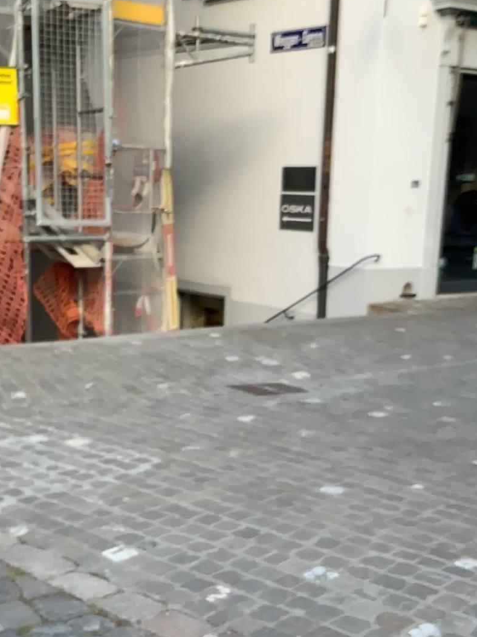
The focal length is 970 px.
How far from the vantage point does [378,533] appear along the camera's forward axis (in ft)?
11.3

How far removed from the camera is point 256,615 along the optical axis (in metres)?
2.79

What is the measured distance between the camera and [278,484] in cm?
403

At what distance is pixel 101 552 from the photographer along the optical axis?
10.7 feet
